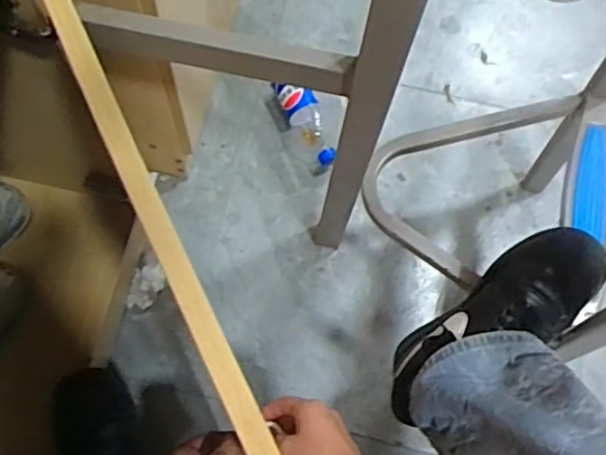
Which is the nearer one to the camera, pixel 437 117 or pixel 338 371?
pixel 338 371

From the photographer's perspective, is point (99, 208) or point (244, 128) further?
point (244, 128)

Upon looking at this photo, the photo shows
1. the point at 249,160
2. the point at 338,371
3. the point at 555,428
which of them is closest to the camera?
the point at 555,428

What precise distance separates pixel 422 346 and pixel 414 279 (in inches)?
11.98

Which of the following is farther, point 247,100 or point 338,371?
point 247,100

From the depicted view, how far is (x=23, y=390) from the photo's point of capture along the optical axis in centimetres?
75.7

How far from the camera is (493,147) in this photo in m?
1.044

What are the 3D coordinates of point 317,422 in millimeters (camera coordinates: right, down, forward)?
(13, 176, 542)

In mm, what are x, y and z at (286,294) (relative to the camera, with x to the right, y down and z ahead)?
(-26, 104, 943)

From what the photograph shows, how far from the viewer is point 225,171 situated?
1000 millimetres

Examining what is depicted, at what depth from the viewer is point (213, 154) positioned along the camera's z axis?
1.000 meters

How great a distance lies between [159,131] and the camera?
0.901 meters

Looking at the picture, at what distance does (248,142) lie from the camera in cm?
102.3

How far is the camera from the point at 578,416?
0.493m

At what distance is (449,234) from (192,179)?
422 mm

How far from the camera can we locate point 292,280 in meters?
0.951

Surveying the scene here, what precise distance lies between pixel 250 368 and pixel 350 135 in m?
0.414

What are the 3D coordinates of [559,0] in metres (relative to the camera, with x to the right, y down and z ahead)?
(0.452, -0.398, 1.143)

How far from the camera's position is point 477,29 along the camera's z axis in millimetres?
1115

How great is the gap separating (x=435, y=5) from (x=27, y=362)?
89.2 cm

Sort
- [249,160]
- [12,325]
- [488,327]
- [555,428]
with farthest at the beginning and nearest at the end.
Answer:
[249,160] → [12,325] → [488,327] → [555,428]

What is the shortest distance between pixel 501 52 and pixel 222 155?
1.708 feet

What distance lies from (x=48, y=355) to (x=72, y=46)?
1.667ft
